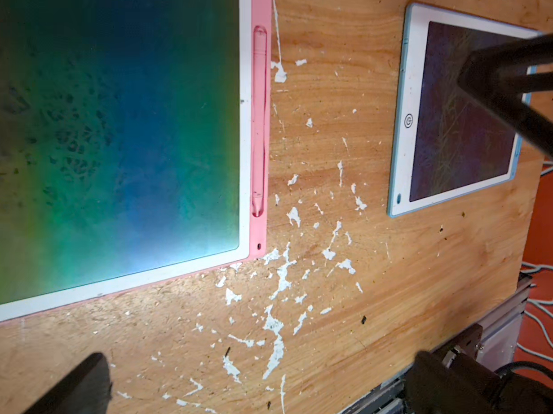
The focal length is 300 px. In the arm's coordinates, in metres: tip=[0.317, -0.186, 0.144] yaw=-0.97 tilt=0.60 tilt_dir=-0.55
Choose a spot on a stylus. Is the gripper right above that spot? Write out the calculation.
Stylus: at (259, 107)
Spot straight below the gripper: (158, 242)
Offset right in the picture ~ 0.074 m
Offset up in the picture ~ 0.079 m
Picture right, in the arm's axes = (cos(yaw), sin(yaw)) = (cos(-0.97), sin(-0.97)) = (0.565, -0.825)
Picture up, in the arm's axes = (-sin(yaw), cos(yaw)) = (0.825, 0.565)
Move = offset right * picture right + offset up * picture up = 0.074 * (0.565, -0.825) + 0.079 * (0.825, 0.565) = (0.107, -0.016) m
Goal = tip + move = (0.317, -0.186) + (0.107, -0.016) = (0.424, -0.202) m
Distance to move = sqrt(0.107**2 + (-0.016)**2) = 0.108 m
Lined up (within 0.02 m)? 0.108 >= 0.02, so no
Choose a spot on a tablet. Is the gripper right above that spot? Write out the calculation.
Tablet: at (46, 84)
Spot straight below the gripper: (158, 242)
Offset right in the picture ~ -0.048 m
Offset up in the picture ~ 0.087 m
Picture right, in the arm's axes = (cos(yaw), sin(yaw)) = (cos(-0.97), sin(-0.97)) = (0.565, -0.825)
Picture up, in the arm's axes = (-sin(yaw), cos(yaw)) = (0.825, 0.565)
Move = offset right * picture right + offset up * picture up = -0.048 * (0.565, -0.825) + 0.087 * (0.825, 0.565) = (0.045, 0.089) m
Goal = tip + move = (0.317, -0.186) + (0.045, 0.089) = (0.362, -0.097) m
Distance to move = sqrt(0.045**2 + 0.089**2) = 0.100 m
Lined up (within 0.02 m)? 0.100 >= 0.02, so no
